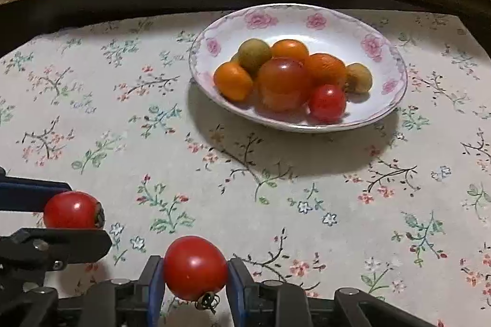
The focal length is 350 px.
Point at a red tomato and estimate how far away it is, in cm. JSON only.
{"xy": [194, 264], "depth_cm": 13.7}
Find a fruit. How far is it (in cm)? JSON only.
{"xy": [233, 81], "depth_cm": 25.0}
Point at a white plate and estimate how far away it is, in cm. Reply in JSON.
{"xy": [330, 31], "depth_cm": 30.5}
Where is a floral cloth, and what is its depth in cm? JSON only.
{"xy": [430, 209], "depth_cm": 20.2}
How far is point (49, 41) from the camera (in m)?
0.389
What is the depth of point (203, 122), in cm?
27.5
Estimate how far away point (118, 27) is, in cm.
38.5
